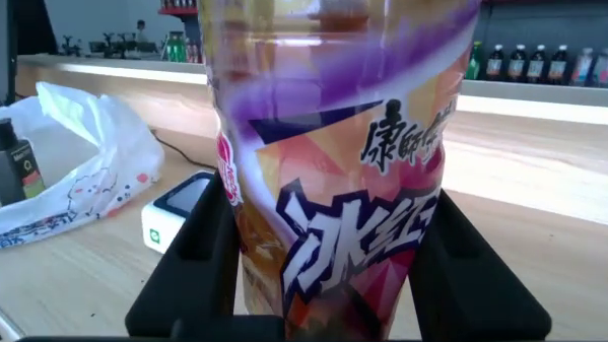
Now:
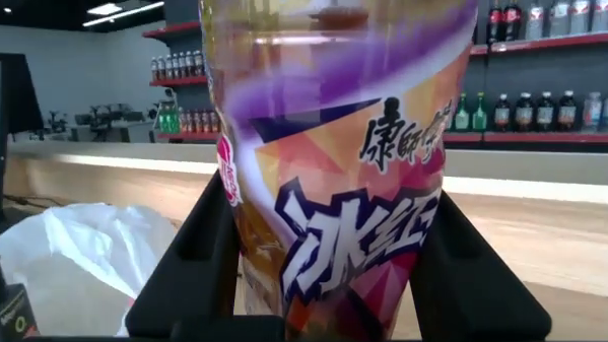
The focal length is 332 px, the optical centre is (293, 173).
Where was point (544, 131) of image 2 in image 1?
[533, 83]
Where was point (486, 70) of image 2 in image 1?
[489, 19]
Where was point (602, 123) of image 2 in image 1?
[589, 80]
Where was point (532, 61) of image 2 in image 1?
[534, 11]
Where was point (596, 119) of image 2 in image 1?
[583, 76]
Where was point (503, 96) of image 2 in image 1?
[498, 47]
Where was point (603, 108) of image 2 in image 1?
[593, 65]
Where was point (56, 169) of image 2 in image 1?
[59, 78]
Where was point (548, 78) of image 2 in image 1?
[546, 31]
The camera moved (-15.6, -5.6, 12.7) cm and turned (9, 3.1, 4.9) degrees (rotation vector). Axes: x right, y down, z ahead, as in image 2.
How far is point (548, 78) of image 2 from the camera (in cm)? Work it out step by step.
In image 1: (546, 31)
Lens distortion: small
With the camera's turn undone = (546, 31) rotated by (-9, -3.1, -4.9) degrees = (496, 75)
Parallax in x = 496 - 548 = -52 px
Pixels from centre = 496 - 293 = 203 px
Depth = (focal length · move right - pixels from centre · move ahead) / parallax = (332 · (-15.6) - 203 · 12.7) / (-52) = (-5179.2 - 2578.1) / (-52) = -7757.3 / (-52) = 149.2 cm
